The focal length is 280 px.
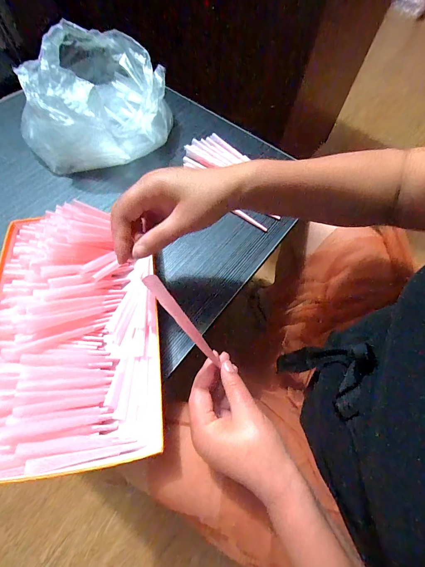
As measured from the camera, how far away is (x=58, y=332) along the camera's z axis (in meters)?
0.33

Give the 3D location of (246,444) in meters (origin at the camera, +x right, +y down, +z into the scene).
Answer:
(0.030, 0.143, 0.252)

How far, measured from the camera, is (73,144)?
17.33 inches

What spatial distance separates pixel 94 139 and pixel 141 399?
38.5 cm

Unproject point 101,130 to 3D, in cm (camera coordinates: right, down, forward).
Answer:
(-16.7, -22.9, 42.5)

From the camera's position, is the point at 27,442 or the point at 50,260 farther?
the point at 50,260

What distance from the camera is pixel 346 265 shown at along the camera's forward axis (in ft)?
1.58

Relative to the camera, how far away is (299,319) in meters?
0.54

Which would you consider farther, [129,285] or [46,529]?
[46,529]

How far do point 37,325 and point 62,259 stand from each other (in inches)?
3.40

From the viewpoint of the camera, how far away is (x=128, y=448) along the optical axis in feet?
0.98

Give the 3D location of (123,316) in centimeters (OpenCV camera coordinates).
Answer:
(-11.7, 4.3, 37.2)

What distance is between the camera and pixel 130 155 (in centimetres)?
46.4

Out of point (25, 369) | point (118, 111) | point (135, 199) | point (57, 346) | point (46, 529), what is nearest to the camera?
point (135, 199)

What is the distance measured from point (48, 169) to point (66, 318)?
0.953 ft

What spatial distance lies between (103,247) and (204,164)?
24.7cm

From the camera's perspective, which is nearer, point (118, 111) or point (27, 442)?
point (27, 442)

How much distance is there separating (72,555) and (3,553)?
15.2 centimetres

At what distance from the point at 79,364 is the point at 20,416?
68 mm

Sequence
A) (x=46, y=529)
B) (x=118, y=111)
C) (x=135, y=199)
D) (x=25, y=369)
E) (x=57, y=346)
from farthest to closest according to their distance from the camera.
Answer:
(x=46, y=529)
(x=118, y=111)
(x=57, y=346)
(x=25, y=369)
(x=135, y=199)

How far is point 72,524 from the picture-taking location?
681 millimetres

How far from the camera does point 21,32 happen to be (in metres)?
0.62

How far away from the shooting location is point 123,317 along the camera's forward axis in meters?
0.37
